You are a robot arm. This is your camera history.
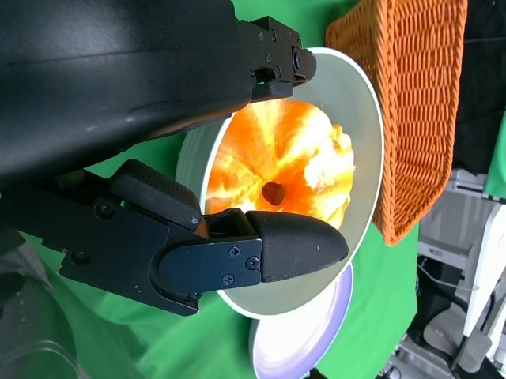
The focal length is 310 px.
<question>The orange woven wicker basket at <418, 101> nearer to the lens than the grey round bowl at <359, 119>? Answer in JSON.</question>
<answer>{"result": false}</answer>
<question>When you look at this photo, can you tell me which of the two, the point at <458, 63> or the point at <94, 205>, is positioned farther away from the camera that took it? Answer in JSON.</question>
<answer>{"result": "point at <458, 63>"}</answer>
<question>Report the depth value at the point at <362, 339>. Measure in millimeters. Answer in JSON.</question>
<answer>{"result_mm": 604}</answer>
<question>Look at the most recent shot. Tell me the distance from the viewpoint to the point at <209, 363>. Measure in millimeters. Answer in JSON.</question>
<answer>{"result_mm": 338}</answer>
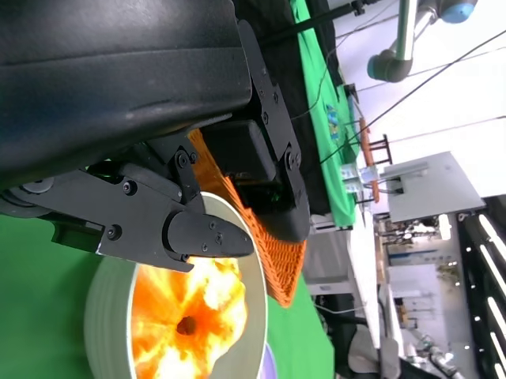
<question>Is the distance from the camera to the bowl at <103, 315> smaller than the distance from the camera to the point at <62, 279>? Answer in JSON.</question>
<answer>{"result": true}</answer>
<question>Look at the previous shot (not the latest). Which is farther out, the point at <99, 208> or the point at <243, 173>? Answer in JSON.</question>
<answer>{"result": "point at <243, 173>"}</answer>
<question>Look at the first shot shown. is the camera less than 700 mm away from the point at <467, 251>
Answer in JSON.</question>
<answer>{"result": false}</answer>
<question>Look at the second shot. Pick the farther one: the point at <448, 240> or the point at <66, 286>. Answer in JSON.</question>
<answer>{"result": "point at <448, 240>"}</answer>
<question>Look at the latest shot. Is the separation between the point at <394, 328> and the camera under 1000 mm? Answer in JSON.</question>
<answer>{"result": false}</answer>
